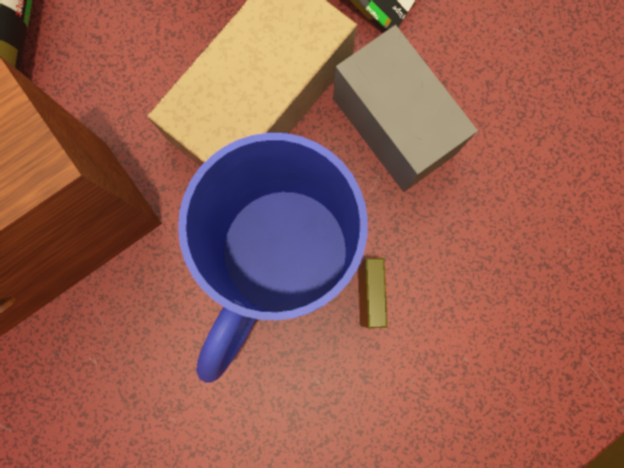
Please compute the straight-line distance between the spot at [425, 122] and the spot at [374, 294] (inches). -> 3.6
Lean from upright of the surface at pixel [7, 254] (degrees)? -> 0
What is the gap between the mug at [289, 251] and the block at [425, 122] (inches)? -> 1.5
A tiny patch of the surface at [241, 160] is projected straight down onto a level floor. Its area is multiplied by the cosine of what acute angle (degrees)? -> 90
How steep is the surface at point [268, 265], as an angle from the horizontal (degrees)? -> 0
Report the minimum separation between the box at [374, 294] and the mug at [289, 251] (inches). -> 0.2
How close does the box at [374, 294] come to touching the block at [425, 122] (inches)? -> 1.8
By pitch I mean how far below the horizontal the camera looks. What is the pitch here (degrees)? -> 83
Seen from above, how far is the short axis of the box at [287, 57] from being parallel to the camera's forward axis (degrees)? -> 51
